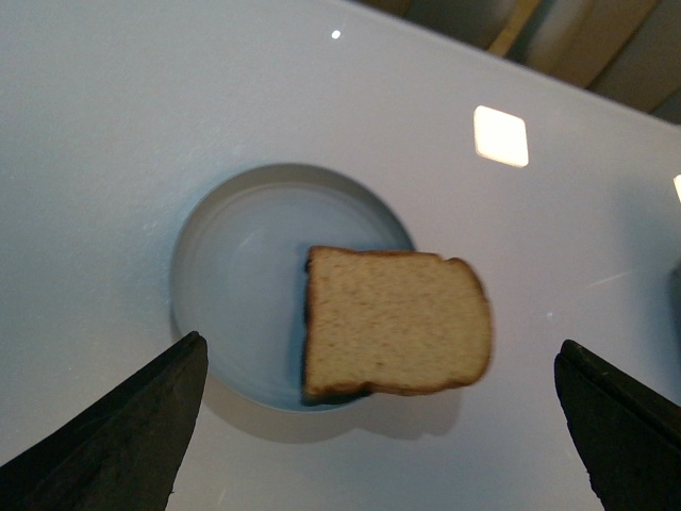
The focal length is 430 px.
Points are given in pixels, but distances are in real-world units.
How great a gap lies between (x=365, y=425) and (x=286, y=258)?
141 mm

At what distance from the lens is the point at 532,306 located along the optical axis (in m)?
0.41

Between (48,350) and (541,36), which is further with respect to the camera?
(541,36)

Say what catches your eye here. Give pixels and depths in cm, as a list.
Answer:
- plate [239,273]: 32.6 cm

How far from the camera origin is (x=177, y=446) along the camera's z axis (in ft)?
0.28

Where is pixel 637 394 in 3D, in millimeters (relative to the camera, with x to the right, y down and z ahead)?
(56, 25, 79)

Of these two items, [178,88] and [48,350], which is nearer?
[48,350]

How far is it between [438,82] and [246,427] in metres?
0.43

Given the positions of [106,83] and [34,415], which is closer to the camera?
[34,415]

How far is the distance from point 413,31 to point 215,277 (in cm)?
41.3

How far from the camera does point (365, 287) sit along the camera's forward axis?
0.31 m

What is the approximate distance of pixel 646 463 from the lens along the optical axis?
7.4 centimetres

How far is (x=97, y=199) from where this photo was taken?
1.038ft

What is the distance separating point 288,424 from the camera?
29.4cm

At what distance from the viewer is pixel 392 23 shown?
1.715 ft

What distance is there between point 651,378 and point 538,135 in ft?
0.99

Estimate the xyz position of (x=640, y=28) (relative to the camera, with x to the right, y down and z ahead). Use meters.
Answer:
(0.474, -0.369, 0.666)

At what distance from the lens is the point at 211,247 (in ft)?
1.07
